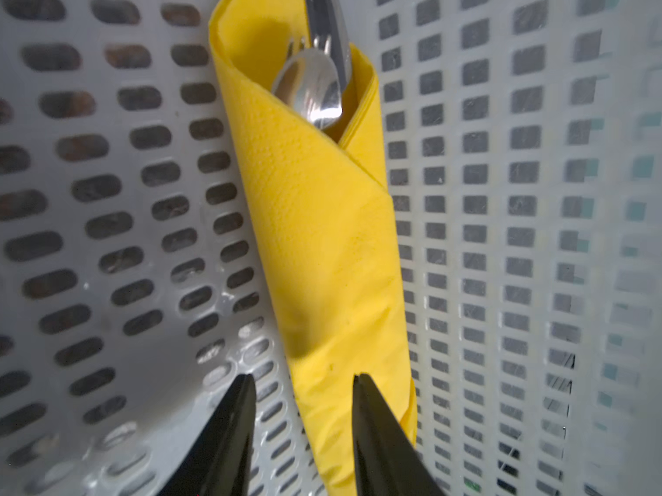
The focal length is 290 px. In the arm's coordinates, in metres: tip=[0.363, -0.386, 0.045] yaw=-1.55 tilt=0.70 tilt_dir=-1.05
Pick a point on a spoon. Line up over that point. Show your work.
Spoon: at (307, 87)
Spot straight below the gripper: (254, 350)
Offset right in the image ≈ 0.004 m
Offset up in the image ≈ 0.088 m
Image right, in the arm's axes = (cos(yaw), sin(yaw)) = (cos(-1.55), sin(-1.55)) = (0.021, -1.000)
Image up, in the arm's axes = (-sin(yaw), cos(yaw)) = (1.000, 0.021)
Move = offset right × image right + offset up × image up = 0.004 × (0.021, -1.000) + 0.088 × (1.000, 0.021) = (0.088, -0.002) m
Target = tip + move = (0.363, -0.386) + (0.088, -0.002) = (0.451, -0.388) m
Distance to move = √(0.088² + (-0.002)²) = 0.088 m
Lined up before the move (within 0.02 m)? 0.088 ≥ 0.02, so no
